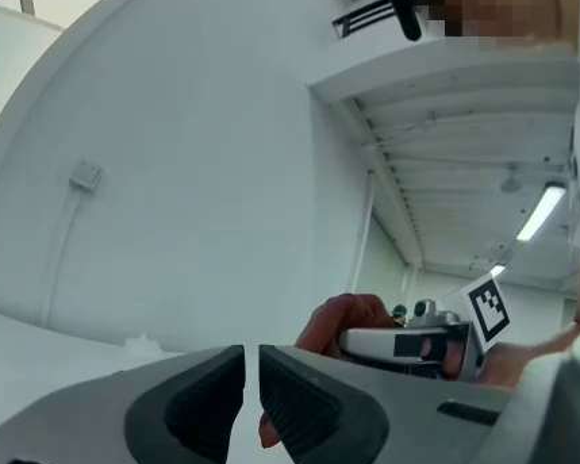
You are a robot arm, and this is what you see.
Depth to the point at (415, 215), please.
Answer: 3.056 metres
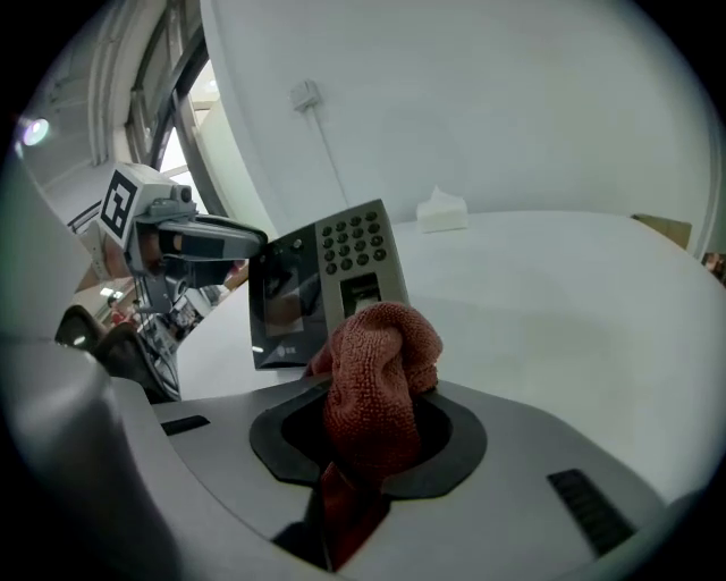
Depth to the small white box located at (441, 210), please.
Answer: 0.306 metres
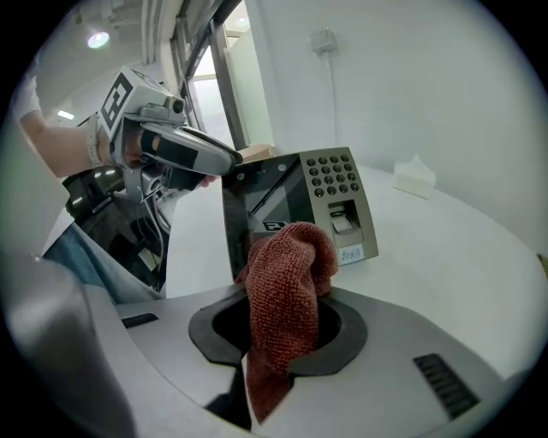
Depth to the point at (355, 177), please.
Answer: 0.125 metres
